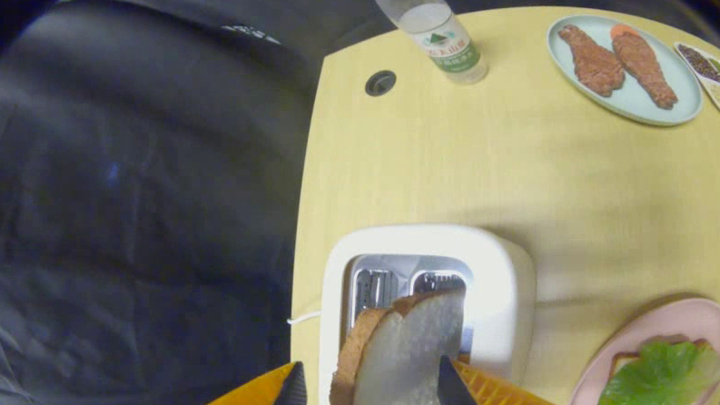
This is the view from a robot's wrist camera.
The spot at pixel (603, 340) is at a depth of 184 mm.
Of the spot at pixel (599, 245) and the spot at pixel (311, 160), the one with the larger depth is the spot at pixel (311, 160).
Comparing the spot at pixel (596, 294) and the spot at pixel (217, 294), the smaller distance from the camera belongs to the spot at pixel (596, 294).
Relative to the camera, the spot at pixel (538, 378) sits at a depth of 211 mm.
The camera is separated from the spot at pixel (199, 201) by 545 mm.
